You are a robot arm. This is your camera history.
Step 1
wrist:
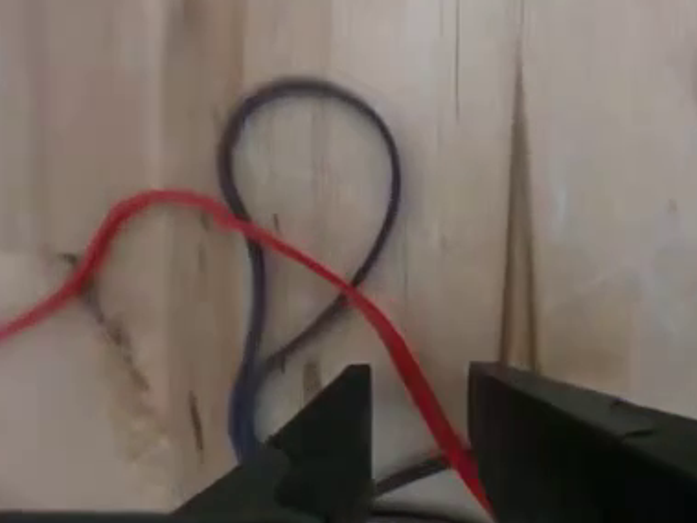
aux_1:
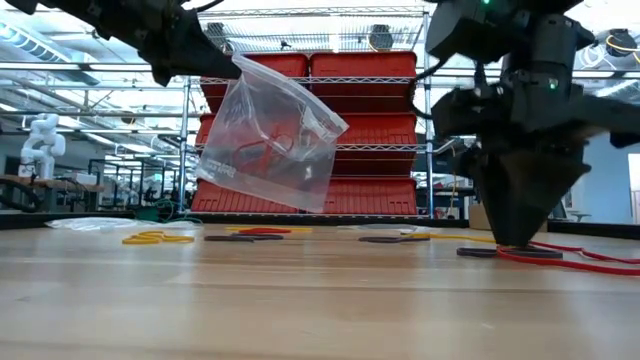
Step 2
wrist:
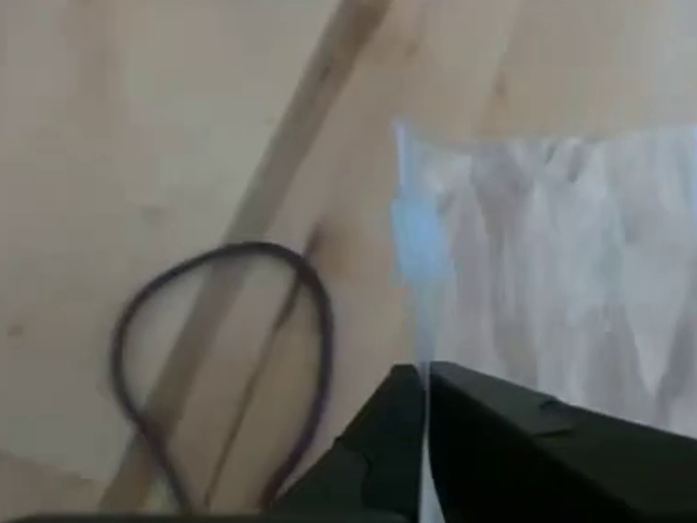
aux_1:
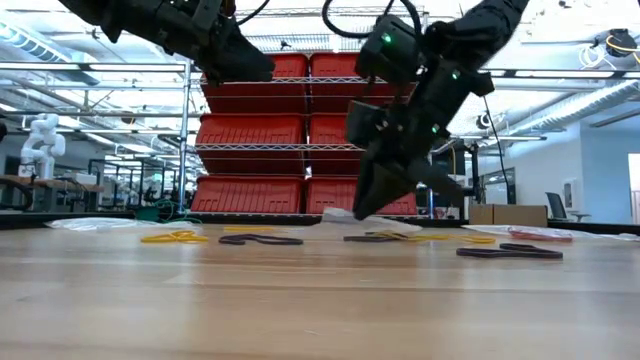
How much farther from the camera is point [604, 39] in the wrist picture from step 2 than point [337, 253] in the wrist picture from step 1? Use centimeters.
5.8 cm

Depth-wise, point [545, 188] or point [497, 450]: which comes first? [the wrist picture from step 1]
point [497, 450]

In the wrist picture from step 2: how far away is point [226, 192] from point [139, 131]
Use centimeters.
~2.0 cm

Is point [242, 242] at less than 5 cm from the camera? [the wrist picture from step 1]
no

